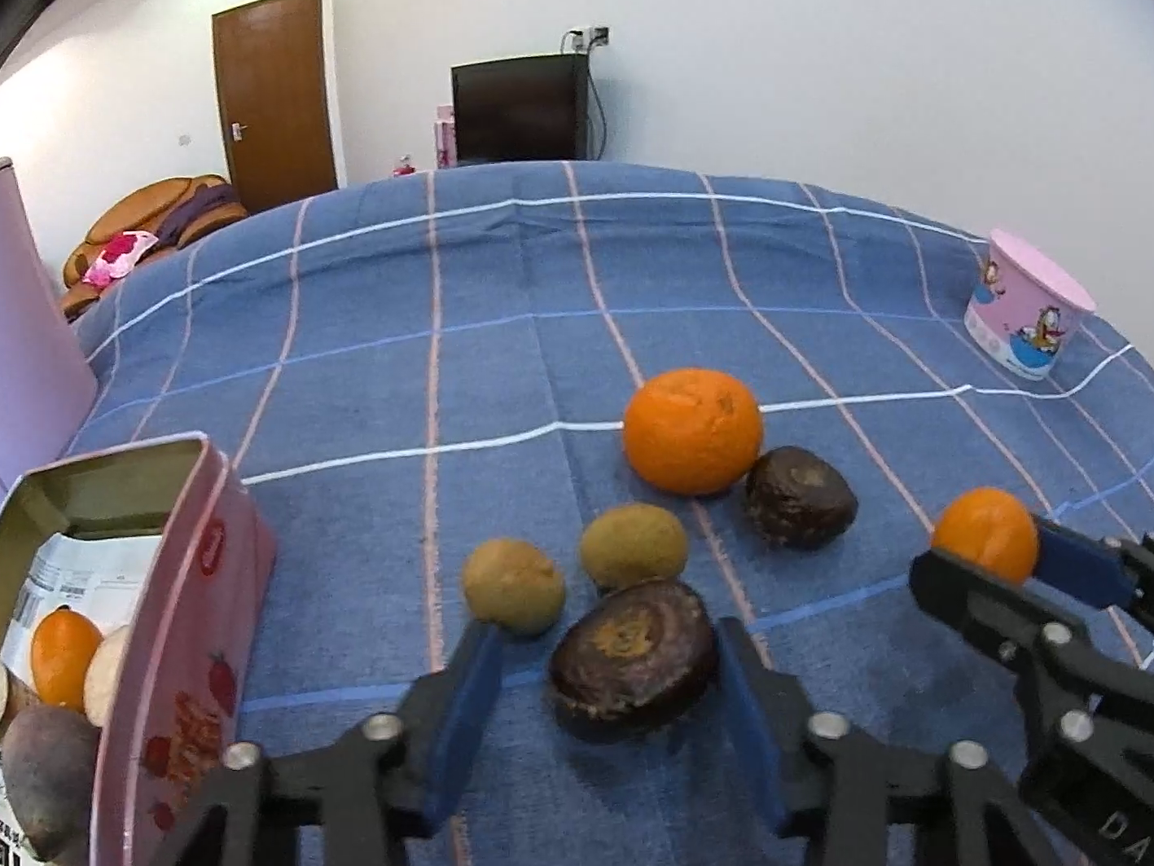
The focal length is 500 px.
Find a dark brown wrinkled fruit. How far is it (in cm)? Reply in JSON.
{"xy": [638, 658], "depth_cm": 10.6}
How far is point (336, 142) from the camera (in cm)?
275.3
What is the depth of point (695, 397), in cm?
15.0
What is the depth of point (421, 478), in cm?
16.8
